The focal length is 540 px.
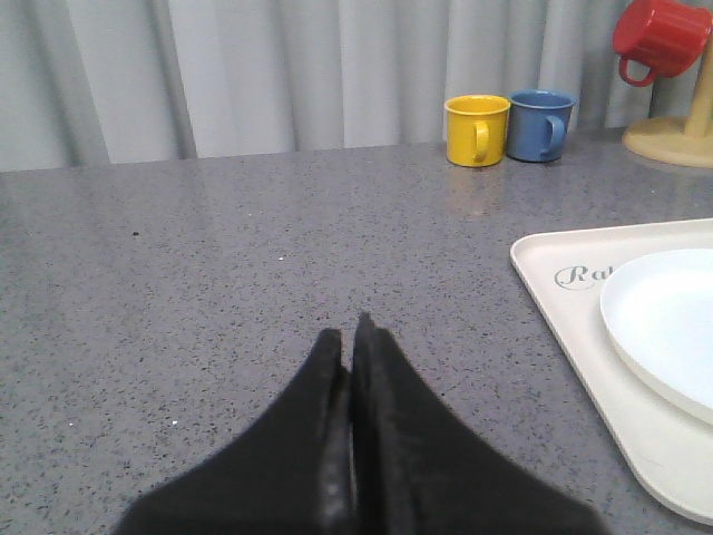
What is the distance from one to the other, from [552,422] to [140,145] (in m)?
0.61

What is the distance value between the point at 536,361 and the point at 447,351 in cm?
5.7

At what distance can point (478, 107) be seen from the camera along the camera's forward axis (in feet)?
2.18

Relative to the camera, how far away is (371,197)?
59.4 cm

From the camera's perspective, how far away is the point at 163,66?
2.262 ft

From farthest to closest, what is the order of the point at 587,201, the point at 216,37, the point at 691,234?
the point at 216,37 > the point at 587,201 > the point at 691,234

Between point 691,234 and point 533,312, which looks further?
point 691,234

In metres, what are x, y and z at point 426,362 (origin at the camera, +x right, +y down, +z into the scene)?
(0.045, 0.079, 0.362)

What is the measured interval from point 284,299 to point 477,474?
1.237 feet

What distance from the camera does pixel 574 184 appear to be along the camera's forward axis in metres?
0.59

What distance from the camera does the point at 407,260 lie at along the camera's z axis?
1.564ft

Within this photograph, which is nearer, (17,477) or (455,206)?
(17,477)

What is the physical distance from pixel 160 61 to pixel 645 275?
59.0 cm

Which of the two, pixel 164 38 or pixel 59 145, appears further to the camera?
pixel 59 145

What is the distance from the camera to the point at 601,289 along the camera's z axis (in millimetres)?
419

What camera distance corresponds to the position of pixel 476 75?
2.298 ft

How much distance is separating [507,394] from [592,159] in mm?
414

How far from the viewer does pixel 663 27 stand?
0.57 m

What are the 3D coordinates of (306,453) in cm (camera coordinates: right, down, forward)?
(-0.7, 2.7, 7.1)

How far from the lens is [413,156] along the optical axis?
2.289ft

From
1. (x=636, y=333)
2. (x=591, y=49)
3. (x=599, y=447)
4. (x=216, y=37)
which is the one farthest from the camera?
(x=591, y=49)

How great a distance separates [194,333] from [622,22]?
55.9 cm

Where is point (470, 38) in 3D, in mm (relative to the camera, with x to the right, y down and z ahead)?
(140, -252, 677)
